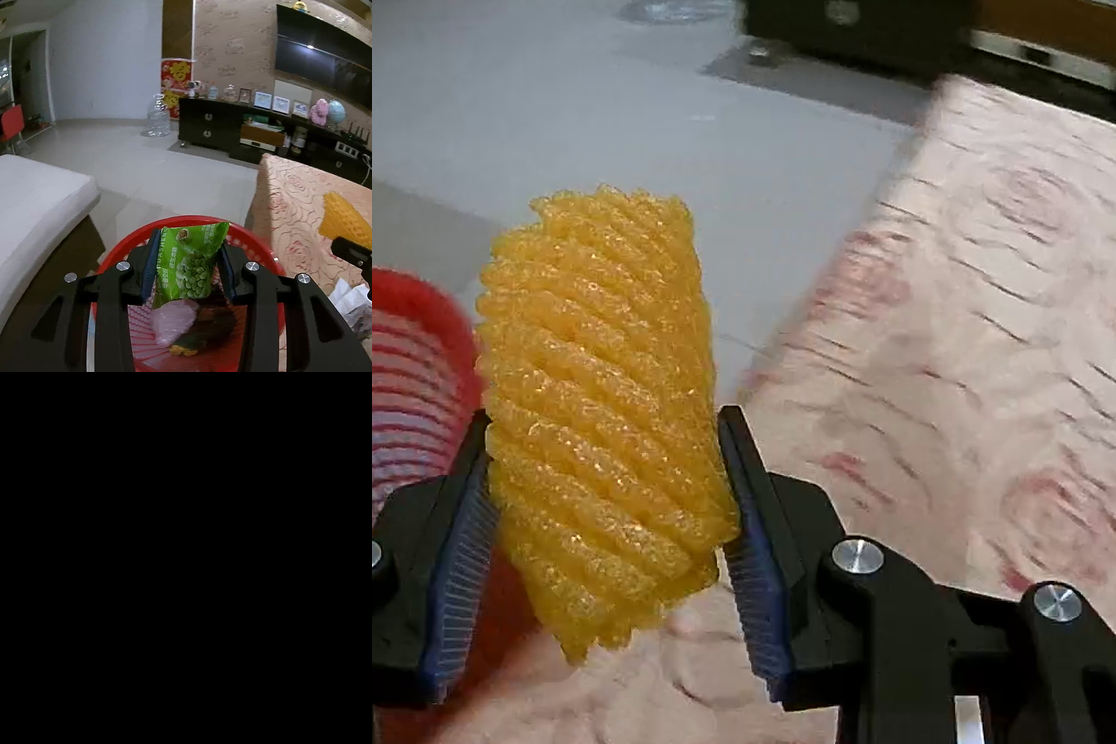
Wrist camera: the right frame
What's the camera depth reading for the point at (909,364)?
=> 30.6 cm or so.
Between the point at (868,369) and the point at (848,509), which is nearer the lens?
=> Looks like the point at (848,509).
Distance of the point at (868,369) relative to the point at (791,739)?
=> I'd say 16.4 cm.
Between the point at (995,407) and the point at (504,674), what's the distance?
=> Straight line: 22.3 cm.
